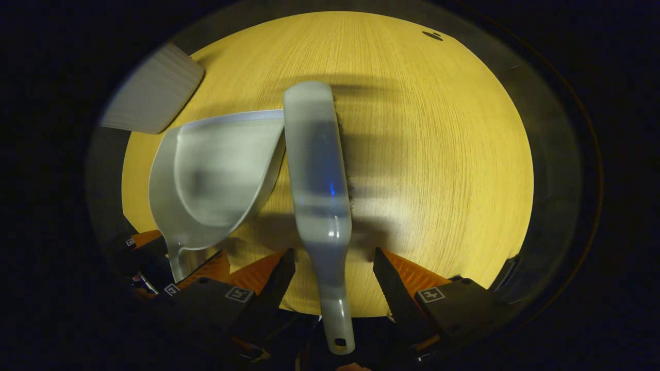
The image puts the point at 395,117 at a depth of 136 millimeters.
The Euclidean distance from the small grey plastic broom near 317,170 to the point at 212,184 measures 129 millimeters.
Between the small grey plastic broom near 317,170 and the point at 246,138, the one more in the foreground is the small grey plastic broom near 317,170.
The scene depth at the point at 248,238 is 154 millimeters.
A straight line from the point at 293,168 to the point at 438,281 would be 135 millimeters long.
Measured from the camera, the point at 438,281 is 77 millimeters away.
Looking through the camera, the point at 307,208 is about 109 millimeters away.
